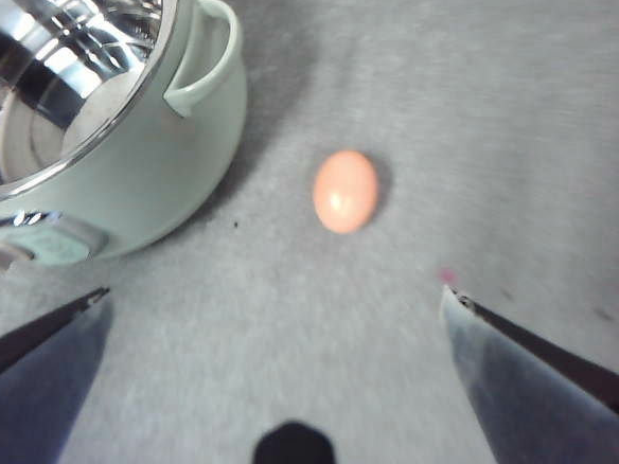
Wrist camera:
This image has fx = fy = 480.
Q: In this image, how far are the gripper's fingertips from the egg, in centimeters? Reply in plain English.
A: Around 19.1 cm to the egg.
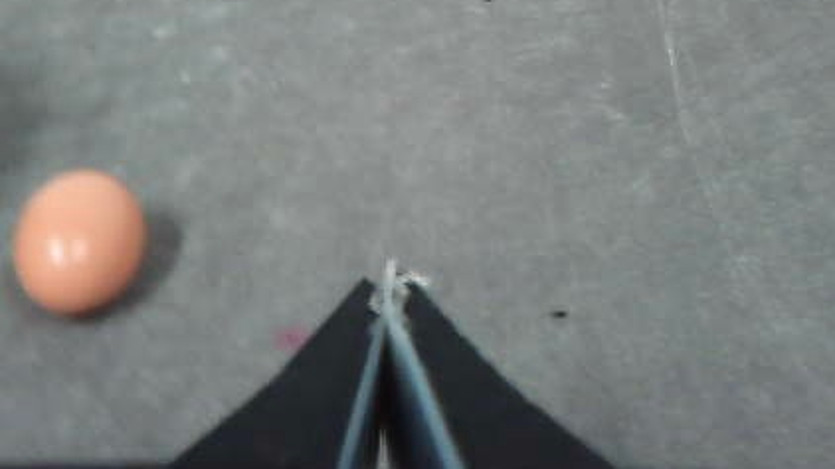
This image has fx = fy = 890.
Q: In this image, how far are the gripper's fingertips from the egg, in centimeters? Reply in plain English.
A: Around 20.2 cm to the egg.
